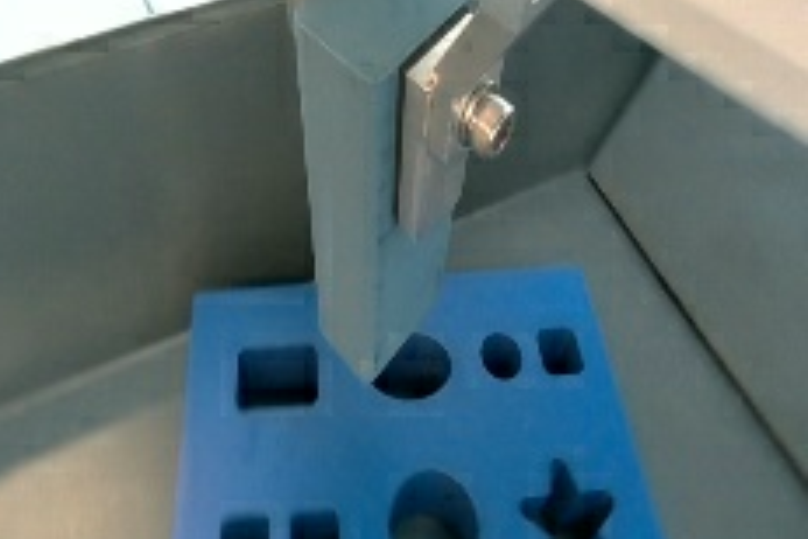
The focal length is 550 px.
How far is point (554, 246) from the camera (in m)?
0.396
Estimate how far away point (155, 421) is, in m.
0.332
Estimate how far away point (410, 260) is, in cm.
16.3
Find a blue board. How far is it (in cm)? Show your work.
Position in the image: (466, 533)
Edges: (180, 497), (645, 497)
Apparent span = 645 - 180 = 465 px
Physical span ≈ 22.4 cm
Distance from the camera = focal length × physical span / apparent span = 550 × 22.4 / 465 = 26.5 cm
